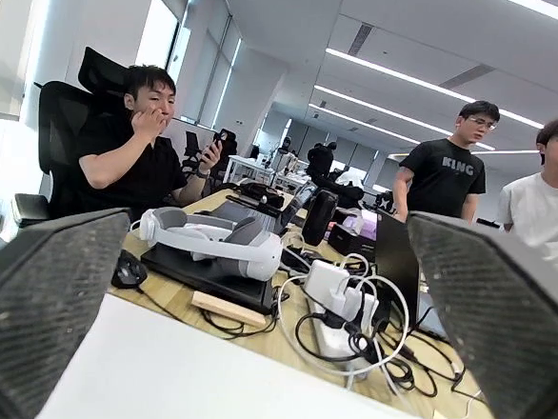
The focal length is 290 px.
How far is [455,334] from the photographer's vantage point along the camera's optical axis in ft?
0.22

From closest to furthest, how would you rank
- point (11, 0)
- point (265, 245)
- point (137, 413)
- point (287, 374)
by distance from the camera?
1. point (137, 413)
2. point (287, 374)
3. point (265, 245)
4. point (11, 0)

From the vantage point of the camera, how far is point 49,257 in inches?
2.24

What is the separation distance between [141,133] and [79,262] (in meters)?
1.04

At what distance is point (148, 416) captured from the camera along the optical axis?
0.927 feet

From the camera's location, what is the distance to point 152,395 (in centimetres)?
30.5

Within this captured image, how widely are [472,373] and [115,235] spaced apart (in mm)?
95

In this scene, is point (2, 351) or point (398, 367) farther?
point (398, 367)

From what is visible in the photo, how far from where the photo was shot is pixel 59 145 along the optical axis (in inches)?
35.47

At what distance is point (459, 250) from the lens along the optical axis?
2.67 inches

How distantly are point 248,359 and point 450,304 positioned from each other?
1.296 ft

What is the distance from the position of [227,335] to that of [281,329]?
113mm

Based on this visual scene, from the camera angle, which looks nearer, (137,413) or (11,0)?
(137,413)

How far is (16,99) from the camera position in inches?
45.10

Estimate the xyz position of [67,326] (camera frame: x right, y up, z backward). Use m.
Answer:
(-0.047, -0.026, -0.062)

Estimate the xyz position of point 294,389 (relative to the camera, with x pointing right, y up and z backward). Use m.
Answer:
(0.021, -0.239, -0.383)

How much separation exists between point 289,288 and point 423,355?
0.31 meters

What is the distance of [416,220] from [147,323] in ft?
1.37

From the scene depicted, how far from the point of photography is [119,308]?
41.0 centimetres

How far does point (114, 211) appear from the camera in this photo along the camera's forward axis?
8.2cm

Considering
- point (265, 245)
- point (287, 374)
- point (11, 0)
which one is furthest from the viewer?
point (11, 0)

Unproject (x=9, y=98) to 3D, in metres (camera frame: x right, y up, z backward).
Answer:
(-1.106, 0.454, -1.136)

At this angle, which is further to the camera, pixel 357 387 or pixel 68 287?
pixel 357 387
